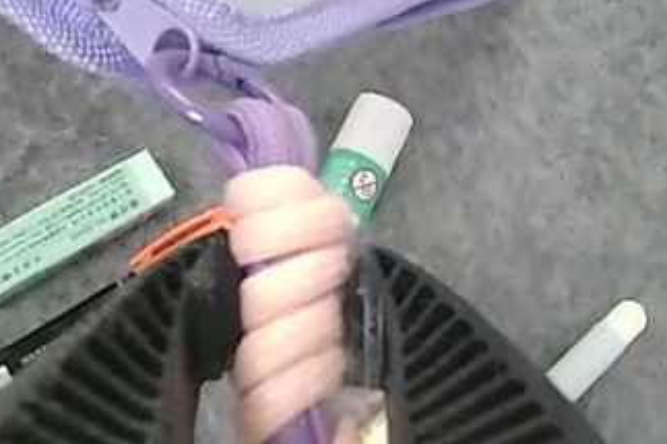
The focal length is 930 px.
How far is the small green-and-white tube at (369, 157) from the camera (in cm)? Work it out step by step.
Real span ≈ 2.1 cm
Edge pixels: (333, 140), (393, 169)
Apparent span = √((393 − 333)² + (169 − 140)²) = 67 px
Distance = focal length × real span / apparent span = 930 × 2.1 / 67 = 29.1 cm
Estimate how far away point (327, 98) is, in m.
0.306
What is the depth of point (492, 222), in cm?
31.3
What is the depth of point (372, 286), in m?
0.119
